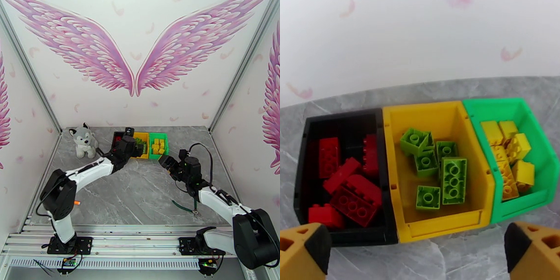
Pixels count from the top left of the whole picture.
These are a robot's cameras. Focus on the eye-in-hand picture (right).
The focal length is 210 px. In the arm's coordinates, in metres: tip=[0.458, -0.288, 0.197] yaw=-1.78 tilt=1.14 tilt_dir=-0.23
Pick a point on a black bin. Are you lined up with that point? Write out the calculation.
Black bin: pixel (311, 144)
Where the gripper would land if lowered straight down: (412, 258)
Offset right in the picture: about -0.149 m
Offset up in the picture: about 0.138 m
Picture right, in the arm's axes = (cos(yaw), sin(yaw)) = (cos(-1.78), sin(-1.78)) = (-0.208, -0.978)
Picture up, in the arm's axes = (-sin(yaw), cos(yaw)) = (0.978, -0.208)
Move = offset right * picture right + offset up * picture up = -0.149 * (-0.208, -0.978) + 0.138 * (0.978, -0.208) = (0.166, 0.117) m
New position = tip + move = (0.458, -0.288) + (0.166, 0.117) = (0.624, -0.171) m
Distance to move = sqrt(0.166^2 + 0.117^2) = 0.203 m
Lined up (within 0.02 m)? 0.203 >= 0.02, so no
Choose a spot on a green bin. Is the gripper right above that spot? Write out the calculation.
Green bin: pixel (502, 109)
Where the gripper would land if lowered straight down: (412, 258)
Offset right in the picture: about 0.150 m
Offset up in the picture: about 0.218 m
Picture right, in the arm's axes = (cos(yaw), sin(yaw)) = (cos(-1.78), sin(-1.78)) = (-0.208, -0.978)
Picture up, in the arm's axes = (-sin(yaw), cos(yaw)) = (0.978, -0.208)
Move = offset right * picture right + offset up * picture up = 0.150 * (-0.208, -0.978) + 0.218 * (0.978, -0.208) = (0.182, -0.192) m
New position = tip + move = (0.458, -0.288) + (0.182, -0.192) = (0.640, -0.480) m
Distance to move = sqrt(0.182^2 + (-0.192)^2) = 0.265 m
Lined up (within 0.02 m)? 0.265 >= 0.02, so no
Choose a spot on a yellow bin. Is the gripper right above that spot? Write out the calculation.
Yellow bin: pixel (424, 110)
Where the gripper would land if lowered straight down: (412, 258)
Offset right in the picture: about 0.014 m
Offset up in the picture: about 0.195 m
Picture right, in the arm's axes = (cos(yaw), sin(yaw)) = (cos(-1.78), sin(-1.78)) = (-0.208, -0.978)
Picture up, in the arm's axes = (-sin(yaw), cos(yaw)) = (0.978, -0.208)
Move = offset right * picture right + offset up * picture up = 0.014 * (-0.208, -0.978) + 0.195 * (0.978, -0.208) = (0.188, -0.054) m
New position = tip + move = (0.458, -0.288) + (0.188, -0.054) = (0.646, -0.342) m
Distance to move = sqrt(0.188^2 + (-0.054)^2) = 0.196 m
Lined up (within 0.02 m)? 0.196 >= 0.02, so no
